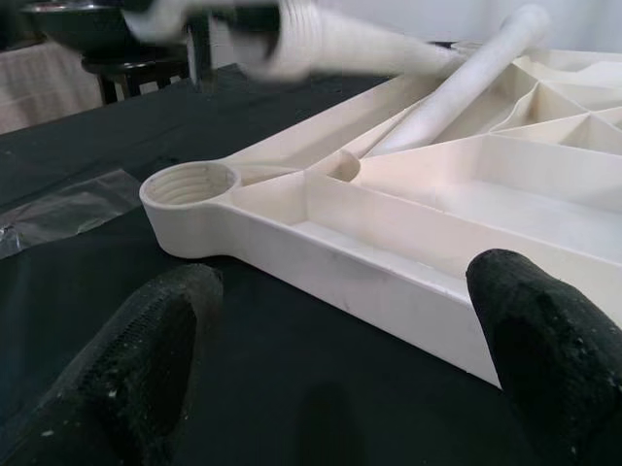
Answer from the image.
Input: Is it the empty threaded socket at column 190, row 184 or pixel column 102, row 444 that's closer to the camera?
Output: pixel column 102, row 444
Input: Is it pixel column 19, row 392 or pixel column 80, row 431 that's closer to the camera?
Output: pixel column 80, row 431
Input: Is it pixel column 327, row 315 or pixel column 196, row 308 that's closer to the camera?
Output: pixel column 196, row 308
Input: Is it pixel column 528, row 77 or pixel column 511, row 126 that's closer to the camera?
Output: pixel column 511, row 126
Input: So how far is pixel column 102, row 444 from the empty threaded socket at column 190, row 184?
Output: 179 mm
Input: How far are pixel column 327, row 315 and pixel column 80, row 431 from each other?
Output: 130 mm
